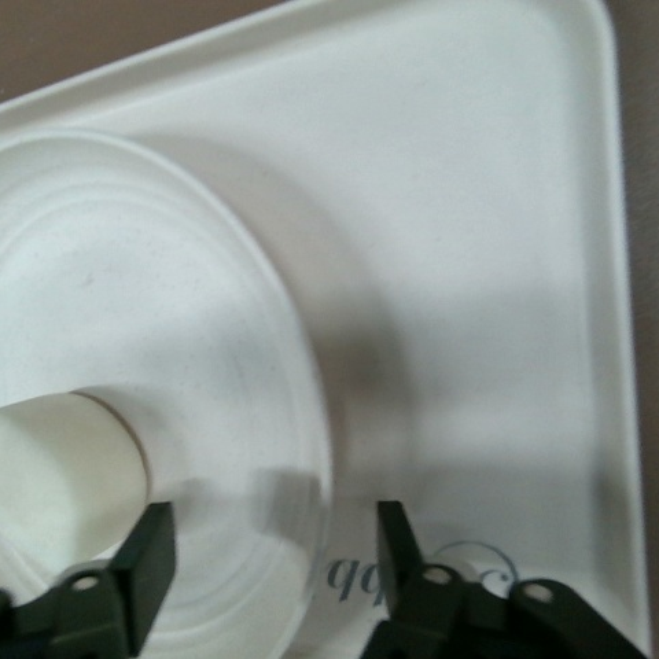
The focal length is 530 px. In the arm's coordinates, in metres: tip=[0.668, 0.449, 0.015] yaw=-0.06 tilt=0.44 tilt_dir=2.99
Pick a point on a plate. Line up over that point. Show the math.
Plate: pixel (76, 264)
Spot straight below the gripper: (289, 512)
Offset right in the picture: about -0.086 m
Offset up in the picture: about 0.083 m
Picture right, in the arm's axes = (cos(yaw), sin(yaw)) = (cos(-0.06), sin(-0.06)) = (0.998, -0.060)
Picture up, in the arm's axes = (-sin(yaw), cos(yaw)) = (0.060, 0.998)
Move = offset right * picture right + offset up * picture up = -0.086 * (0.998, -0.060) + 0.083 * (0.060, 0.998) = (-0.081, 0.088) m
Goal = tip + move = (0.668, 0.449) + (-0.081, 0.088) = (0.587, 0.537) m
Distance to move = sqrt((-0.081)^2 + 0.088^2) = 0.120 m
Lined up already (within 0.02 m)? 0.120 >= 0.02, so no
